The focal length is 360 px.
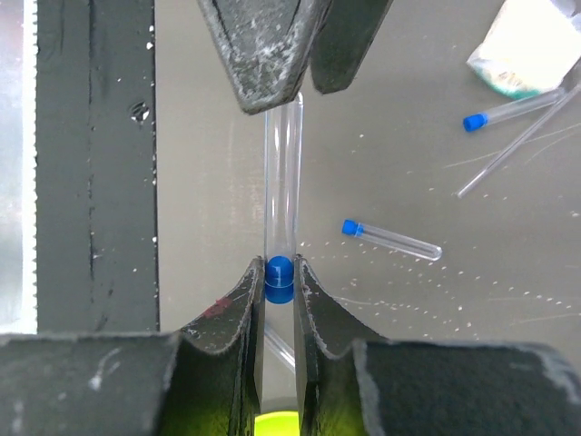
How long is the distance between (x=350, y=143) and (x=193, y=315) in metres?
0.211

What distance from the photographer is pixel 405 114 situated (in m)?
0.321

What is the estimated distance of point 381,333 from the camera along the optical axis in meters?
0.312

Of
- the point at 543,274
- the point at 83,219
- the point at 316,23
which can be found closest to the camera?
the point at 316,23

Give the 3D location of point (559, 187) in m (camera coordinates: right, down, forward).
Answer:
(0.237, -0.030, 0.310)

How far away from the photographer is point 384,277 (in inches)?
12.37

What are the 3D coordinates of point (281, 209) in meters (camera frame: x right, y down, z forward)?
(-0.003, -0.004, 0.130)

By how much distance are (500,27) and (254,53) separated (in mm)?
314

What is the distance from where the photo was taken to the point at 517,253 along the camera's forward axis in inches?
12.16

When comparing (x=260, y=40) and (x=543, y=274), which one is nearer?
(x=260, y=40)

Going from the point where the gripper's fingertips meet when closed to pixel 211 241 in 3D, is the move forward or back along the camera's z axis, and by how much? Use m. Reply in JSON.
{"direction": "forward", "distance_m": 0.176}

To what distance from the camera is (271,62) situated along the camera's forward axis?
79mm

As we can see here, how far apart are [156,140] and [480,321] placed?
335mm

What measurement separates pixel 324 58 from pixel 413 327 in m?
0.252

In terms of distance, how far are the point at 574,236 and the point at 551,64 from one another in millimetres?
147

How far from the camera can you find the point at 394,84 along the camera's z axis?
12.74 inches

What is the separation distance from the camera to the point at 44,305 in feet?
1.066

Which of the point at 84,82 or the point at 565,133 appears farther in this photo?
the point at 84,82

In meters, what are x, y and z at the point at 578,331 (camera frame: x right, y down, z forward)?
(0.248, 0.095, 0.302)

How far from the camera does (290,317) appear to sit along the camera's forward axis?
0.317 metres

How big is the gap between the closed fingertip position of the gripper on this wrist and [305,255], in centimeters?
17.2

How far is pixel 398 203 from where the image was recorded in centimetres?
31.7

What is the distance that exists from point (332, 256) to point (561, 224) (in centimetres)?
20.2

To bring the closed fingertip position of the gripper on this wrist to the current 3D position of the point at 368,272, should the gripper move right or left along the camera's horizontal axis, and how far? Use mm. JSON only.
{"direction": "right", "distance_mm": 73}

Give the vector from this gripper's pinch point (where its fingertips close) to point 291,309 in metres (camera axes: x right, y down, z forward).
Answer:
(0.005, 0.058, 0.169)

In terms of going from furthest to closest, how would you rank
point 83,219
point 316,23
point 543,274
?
1. point 83,219
2. point 543,274
3. point 316,23
